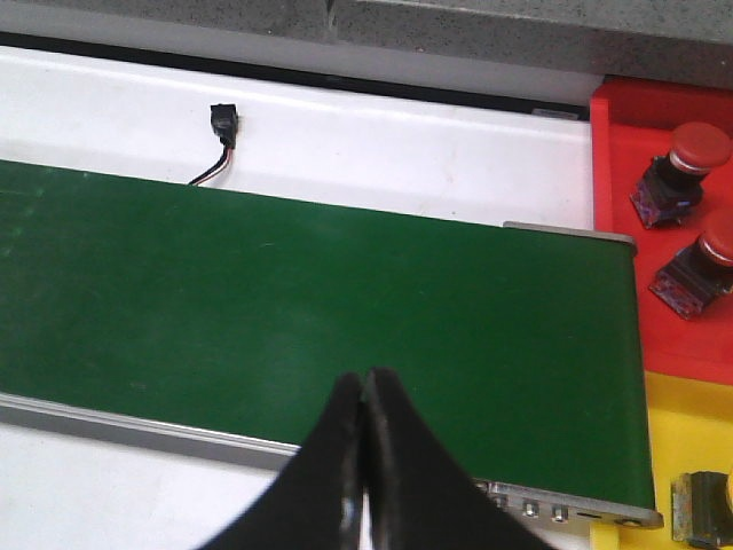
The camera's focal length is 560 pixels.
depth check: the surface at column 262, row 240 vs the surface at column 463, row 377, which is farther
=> the surface at column 262, row 240
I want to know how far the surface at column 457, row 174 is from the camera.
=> approximately 45.1 cm
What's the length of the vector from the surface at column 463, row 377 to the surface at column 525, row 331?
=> approximately 4.4 cm
